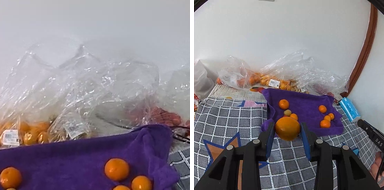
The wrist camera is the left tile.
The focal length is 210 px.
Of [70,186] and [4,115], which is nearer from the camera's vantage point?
[70,186]

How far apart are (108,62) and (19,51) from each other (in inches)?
8.90

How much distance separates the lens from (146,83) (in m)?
0.39

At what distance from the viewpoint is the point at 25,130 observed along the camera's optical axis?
46.8 cm

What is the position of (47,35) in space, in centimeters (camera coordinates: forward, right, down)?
(50.7, -11.3, -15.1)

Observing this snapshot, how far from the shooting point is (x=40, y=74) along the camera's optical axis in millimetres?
480

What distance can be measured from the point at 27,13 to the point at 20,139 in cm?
30.7

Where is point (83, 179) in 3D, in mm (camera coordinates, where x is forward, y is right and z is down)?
(341, -19, 143)

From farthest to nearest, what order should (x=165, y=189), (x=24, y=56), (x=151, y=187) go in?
(x=24, y=56)
(x=151, y=187)
(x=165, y=189)

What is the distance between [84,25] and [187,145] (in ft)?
1.18

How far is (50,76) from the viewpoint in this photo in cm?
49.0

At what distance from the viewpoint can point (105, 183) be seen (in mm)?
324

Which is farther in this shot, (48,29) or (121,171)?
(48,29)

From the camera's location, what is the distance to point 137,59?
1.776ft

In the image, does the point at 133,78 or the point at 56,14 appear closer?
the point at 133,78

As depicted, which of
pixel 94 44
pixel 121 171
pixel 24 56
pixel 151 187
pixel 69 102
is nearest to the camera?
pixel 151 187

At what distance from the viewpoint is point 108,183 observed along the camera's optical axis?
324mm

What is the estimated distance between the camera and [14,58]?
0.52m

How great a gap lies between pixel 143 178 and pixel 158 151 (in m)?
0.10

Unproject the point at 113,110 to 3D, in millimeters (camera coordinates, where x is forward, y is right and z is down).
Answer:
(433, 37, 31)

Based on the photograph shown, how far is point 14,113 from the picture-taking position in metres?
0.48

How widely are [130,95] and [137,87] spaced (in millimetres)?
25

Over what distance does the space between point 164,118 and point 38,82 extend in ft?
0.98
